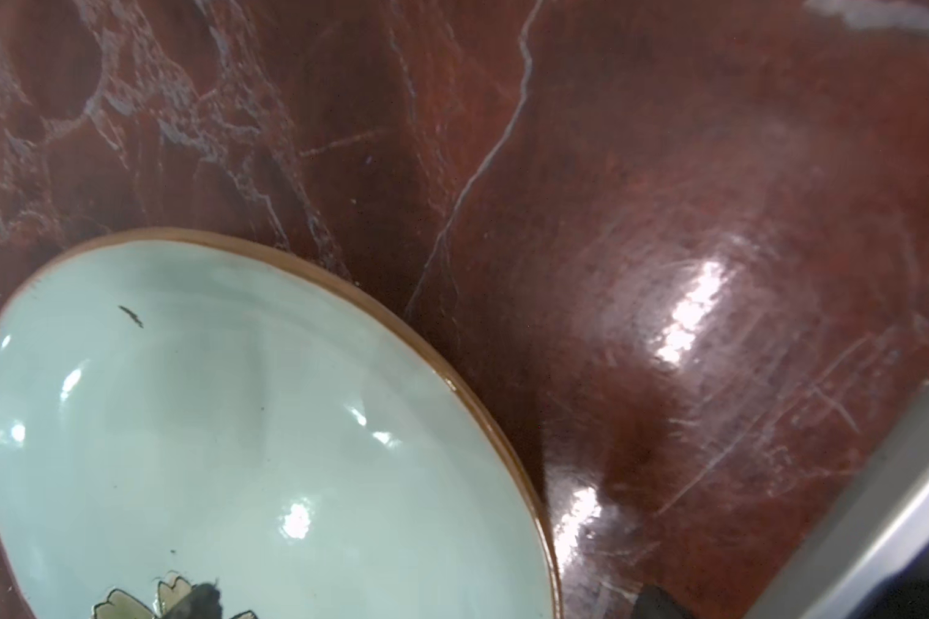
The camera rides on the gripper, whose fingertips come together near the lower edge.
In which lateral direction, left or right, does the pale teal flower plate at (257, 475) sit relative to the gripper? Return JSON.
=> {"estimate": "left"}
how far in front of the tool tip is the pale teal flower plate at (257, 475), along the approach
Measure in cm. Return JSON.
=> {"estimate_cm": 4.3}
